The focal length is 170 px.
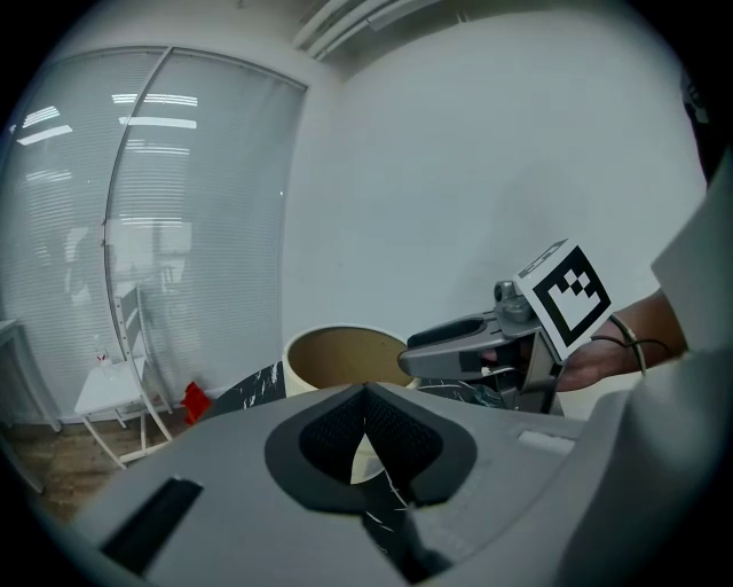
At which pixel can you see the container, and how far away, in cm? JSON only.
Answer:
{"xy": [343, 355], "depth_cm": 30.9}

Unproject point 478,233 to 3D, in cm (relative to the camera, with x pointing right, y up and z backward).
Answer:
(41.0, 22.6, -55.4)

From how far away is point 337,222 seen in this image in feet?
2.980

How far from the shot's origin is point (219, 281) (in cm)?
85.7

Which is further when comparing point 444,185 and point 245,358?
point 245,358

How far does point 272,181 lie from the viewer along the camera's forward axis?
3.082ft

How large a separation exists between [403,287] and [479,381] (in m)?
0.628

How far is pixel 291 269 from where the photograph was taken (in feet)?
3.666

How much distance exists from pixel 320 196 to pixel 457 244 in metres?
0.832

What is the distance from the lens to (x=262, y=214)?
0.959m

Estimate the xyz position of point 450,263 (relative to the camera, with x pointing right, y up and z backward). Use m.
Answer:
(0.324, 0.122, -0.625)

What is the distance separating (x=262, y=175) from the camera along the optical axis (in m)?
0.887

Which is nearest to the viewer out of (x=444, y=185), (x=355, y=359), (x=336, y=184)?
(x=355, y=359)

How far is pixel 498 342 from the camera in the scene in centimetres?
11.4

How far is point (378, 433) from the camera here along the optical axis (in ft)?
0.285

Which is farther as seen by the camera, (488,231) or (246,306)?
(246,306)

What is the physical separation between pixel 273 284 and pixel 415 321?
0.956 metres

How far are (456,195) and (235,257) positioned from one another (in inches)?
47.65
